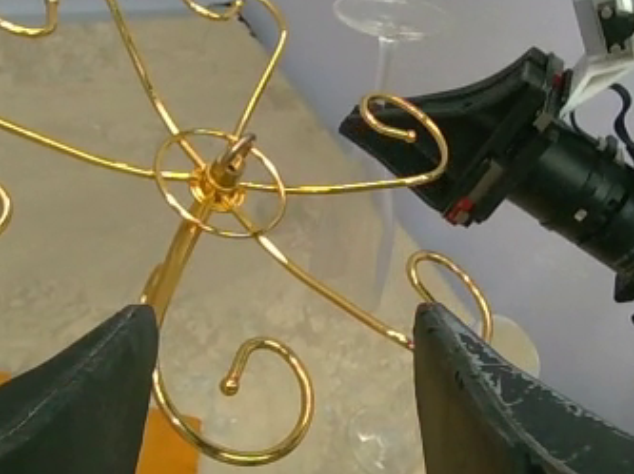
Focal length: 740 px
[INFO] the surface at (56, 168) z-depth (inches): 26.5
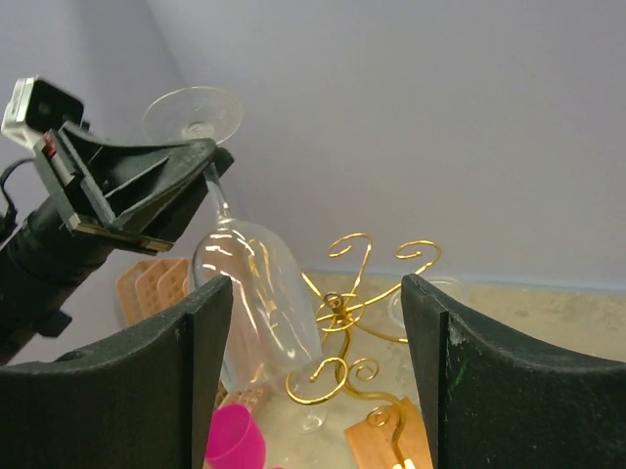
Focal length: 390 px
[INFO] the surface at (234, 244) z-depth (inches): 8.6
